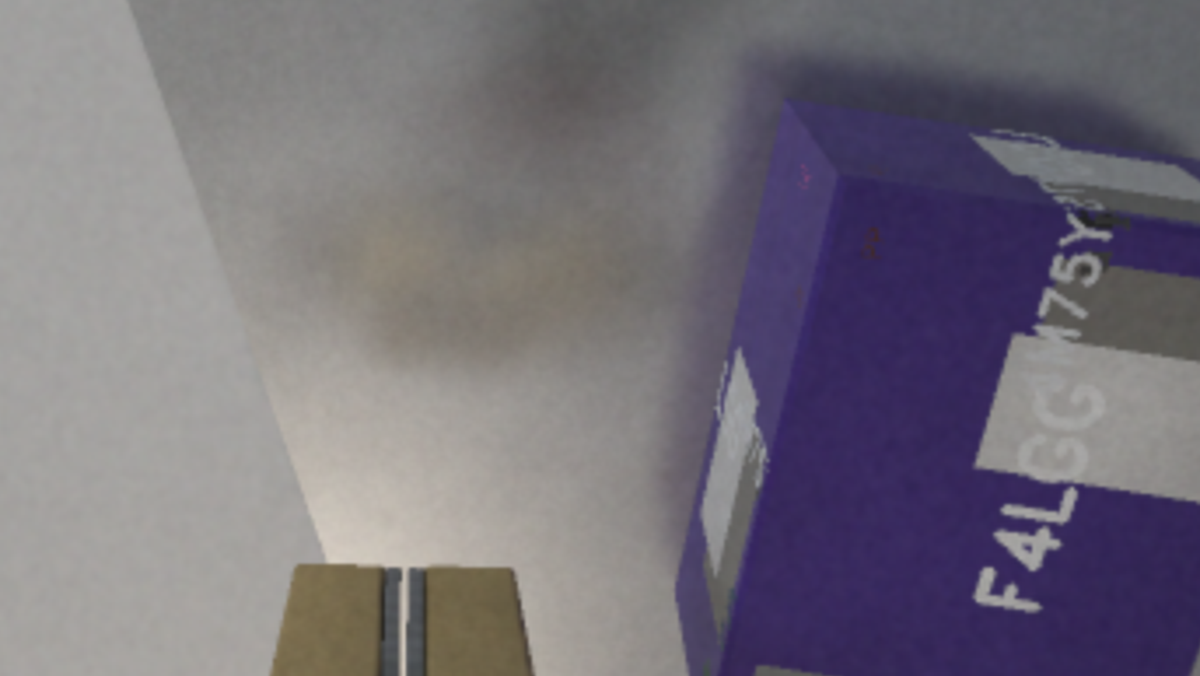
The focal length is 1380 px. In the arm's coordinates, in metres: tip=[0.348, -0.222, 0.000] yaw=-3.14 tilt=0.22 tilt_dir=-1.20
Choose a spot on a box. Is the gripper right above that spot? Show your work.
Box: pixel (984, 453)
Going straight down, the gripper lands at: (429, 441)
Error right in the picture ~ 0.060 m
Error up in the picture ~ 0.020 m
Picture right, in the arm's axes = (cos(yaw), sin(yaw)) = (cos(-3.14), sin(-3.14)) = (-1.000, -0.002)
Picture up, in the arm's axes = (-sin(yaw), cos(yaw)) = (0.002, -1.000)
Move = error right * picture right + error up * picture up = 0.060 * (-1.000, -0.002) + 0.020 * (0.002, -1.000) = (-0.060, -0.020) m
Target = tip + move = (0.348, -0.222) + (-0.060, -0.020) = (0.288, -0.242) m
Distance to move = sqrt((-0.060)**2 + (-0.020)**2) = 0.063 m
Lined up (within 0.02 m)? 0.063 >= 0.02, so no
